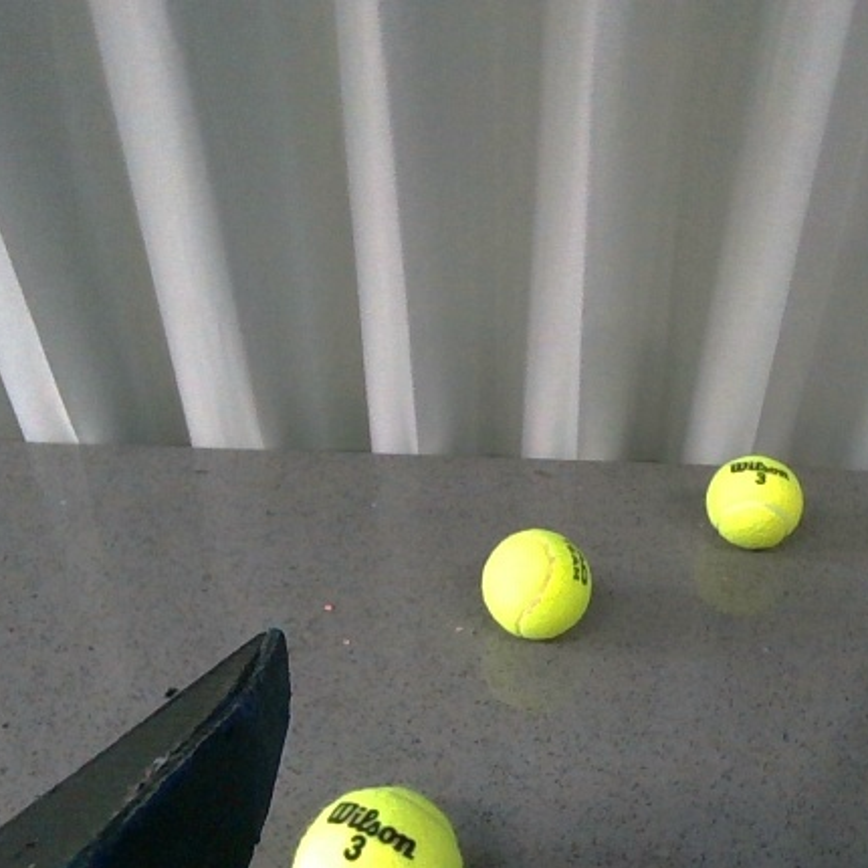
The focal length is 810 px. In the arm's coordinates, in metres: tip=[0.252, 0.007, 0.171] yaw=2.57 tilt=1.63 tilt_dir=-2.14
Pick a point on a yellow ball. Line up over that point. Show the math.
Yellow ball: at (380, 862)
Where the gripper would land: below the picture
Gap right in the picture ~ -0.064 m
Gap up in the picture ~ 0.129 m
Picture right, in the arm's axes = (cos(yaw), sin(yaw)) = (cos(2.57), sin(2.57)) = (-0.841, 0.541)
Picture up, in the arm's axes = (-sin(yaw), cos(yaw)) = (-0.541, -0.841)
Move = gap right * picture right + gap up * picture up = -0.064 * (-0.841, 0.541) + 0.129 * (-0.541, -0.841) = (-0.016, -0.143) m
Goal = tip + move = (0.252, 0.007) + (-0.016, -0.143) = (0.236, -0.136) m
Distance to move = sqrt((-0.016)**2 + (-0.143)**2) = 0.144 m
Lined up to begin with (within 0.02 m)? 0.144 >= 0.02, so no
